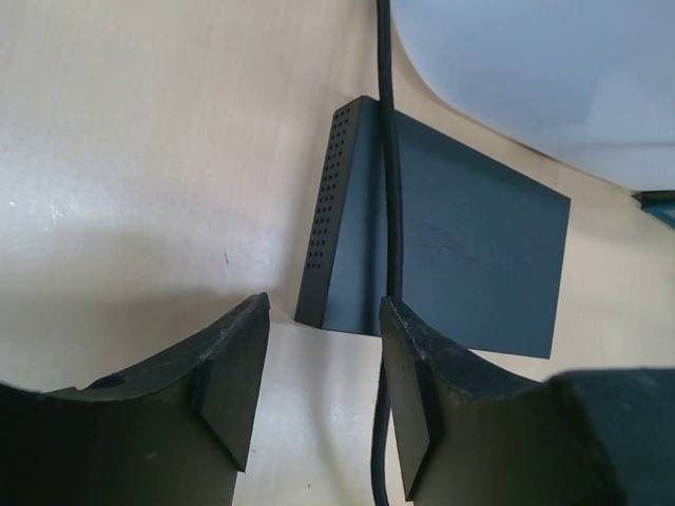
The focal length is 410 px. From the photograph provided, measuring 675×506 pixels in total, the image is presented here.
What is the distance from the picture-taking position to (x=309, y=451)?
0.185 metres

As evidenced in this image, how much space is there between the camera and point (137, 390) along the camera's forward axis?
0.068 m

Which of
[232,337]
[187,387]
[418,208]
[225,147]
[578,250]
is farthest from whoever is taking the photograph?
[578,250]

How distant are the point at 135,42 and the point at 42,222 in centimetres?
7.1

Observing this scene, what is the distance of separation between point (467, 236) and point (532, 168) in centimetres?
10.3

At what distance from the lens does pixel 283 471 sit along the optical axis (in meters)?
0.178

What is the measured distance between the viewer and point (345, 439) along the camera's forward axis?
0.195 meters

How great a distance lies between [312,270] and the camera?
174 mm

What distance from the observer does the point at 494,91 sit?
0.195m

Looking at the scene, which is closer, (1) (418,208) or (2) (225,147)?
(2) (225,147)

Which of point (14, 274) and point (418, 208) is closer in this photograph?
point (14, 274)

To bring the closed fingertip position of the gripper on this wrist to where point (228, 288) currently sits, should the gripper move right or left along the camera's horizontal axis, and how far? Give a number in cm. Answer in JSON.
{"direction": "left", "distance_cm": 3.9}

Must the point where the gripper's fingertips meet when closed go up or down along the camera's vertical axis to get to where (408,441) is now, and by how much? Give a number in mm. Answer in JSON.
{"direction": "down", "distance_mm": 24}

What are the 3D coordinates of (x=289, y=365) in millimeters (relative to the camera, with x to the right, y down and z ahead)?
(-22, 46, 180)

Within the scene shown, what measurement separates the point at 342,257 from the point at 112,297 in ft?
0.279

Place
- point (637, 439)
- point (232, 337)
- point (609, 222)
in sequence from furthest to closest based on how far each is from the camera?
point (609, 222) > point (232, 337) > point (637, 439)

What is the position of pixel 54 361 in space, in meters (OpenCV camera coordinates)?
(-0.095, 0.034, 0.136)

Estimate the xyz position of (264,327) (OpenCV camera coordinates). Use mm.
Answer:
(-26, 23, 139)

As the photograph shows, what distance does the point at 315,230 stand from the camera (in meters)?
0.178

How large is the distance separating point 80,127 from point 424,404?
14.1 cm

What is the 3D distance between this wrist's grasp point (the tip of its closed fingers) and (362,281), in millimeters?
27

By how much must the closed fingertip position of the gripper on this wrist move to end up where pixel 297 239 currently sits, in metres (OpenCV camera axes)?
(-0.013, -0.025, 0.032)

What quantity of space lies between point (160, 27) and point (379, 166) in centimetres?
9.7

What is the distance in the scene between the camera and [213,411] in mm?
85

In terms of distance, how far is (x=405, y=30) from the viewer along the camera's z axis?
192mm

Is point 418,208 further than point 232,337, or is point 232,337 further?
point 418,208

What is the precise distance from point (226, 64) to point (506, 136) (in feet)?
0.577
